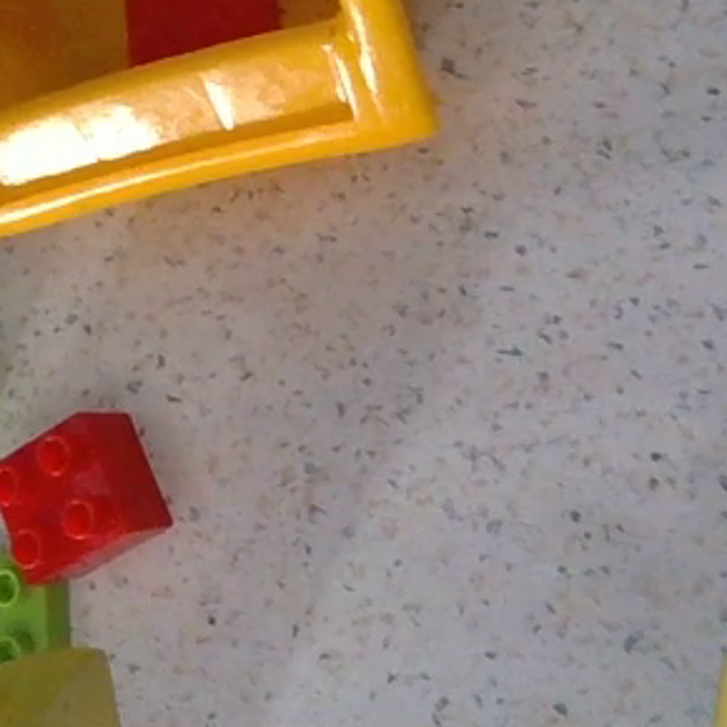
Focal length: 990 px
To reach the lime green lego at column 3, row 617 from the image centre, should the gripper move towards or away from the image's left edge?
Towards.
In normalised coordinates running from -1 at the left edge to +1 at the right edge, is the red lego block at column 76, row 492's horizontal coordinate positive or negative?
Negative.
